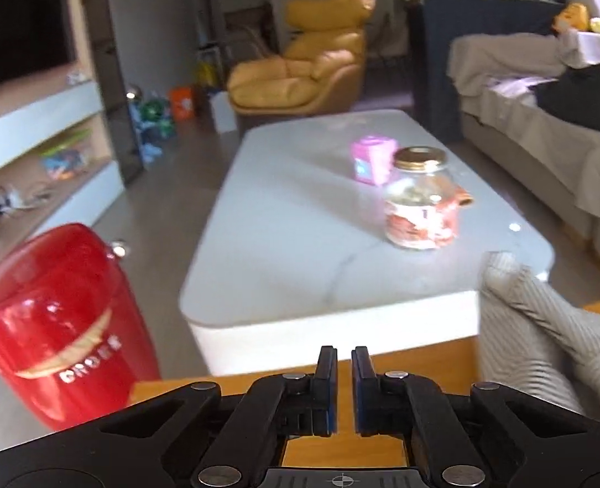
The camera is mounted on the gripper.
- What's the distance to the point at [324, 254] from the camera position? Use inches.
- Looks like 26.3 in.
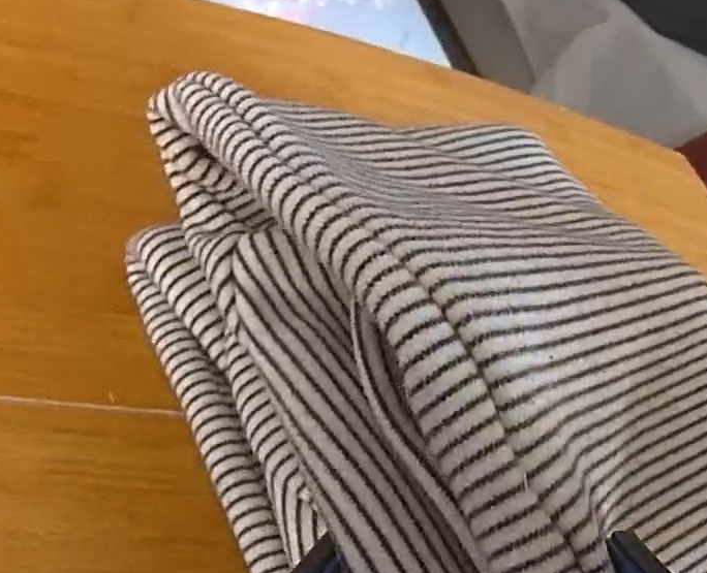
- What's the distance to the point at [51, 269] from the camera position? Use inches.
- Looks like 8.9 in.
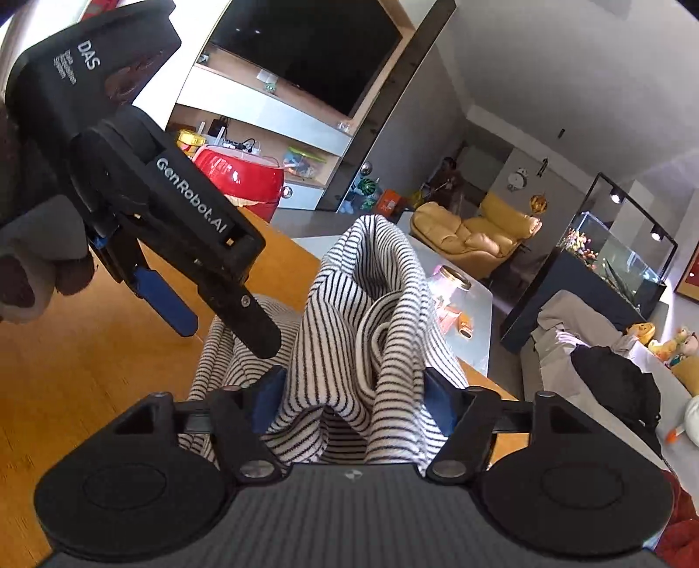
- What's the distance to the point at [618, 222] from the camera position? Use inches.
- Looks like 111.1 in.
